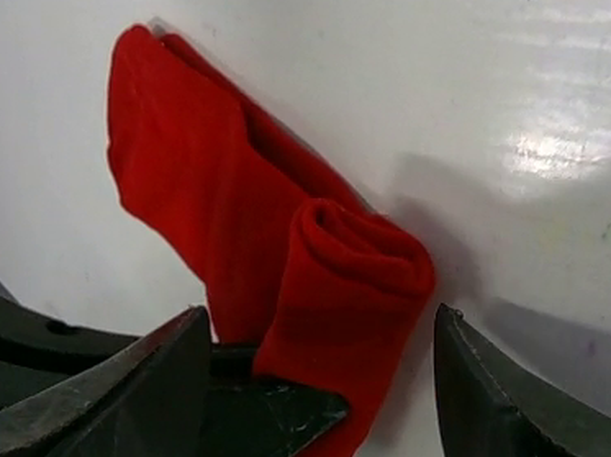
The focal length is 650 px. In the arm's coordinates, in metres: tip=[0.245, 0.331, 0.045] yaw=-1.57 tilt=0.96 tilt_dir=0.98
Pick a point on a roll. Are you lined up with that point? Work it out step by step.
Roll: at (346, 292)
Spot straight below the gripper: (357, 311)
Error right in the picture ≈ -0.002 m
Error up in the picture ≈ 0.005 m
Picture right, in the arm's axes = (cos(yaw), sin(yaw)) = (cos(-1.57), sin(-1.57)) = (0.001, -1.000)
Picture up, in the arm's axes = (-sin(yaw), cos(yaw)) = (1.000, 0.001)
Move = error right × picture right + error up × picture up = -0.002 × (0.001, -1.000) + 0.005 × (1.000, 0.001) = (0.005, 0.002) m
New position = tip + move = (0.245, 0.331) + (0.005, 0.002) = (0.250, 0.333) m
Length of the move = √(0.005² + 0.002²) = 0.005 m
Lined up (within 0.02 m)? 0.005 < 0.02, so yes
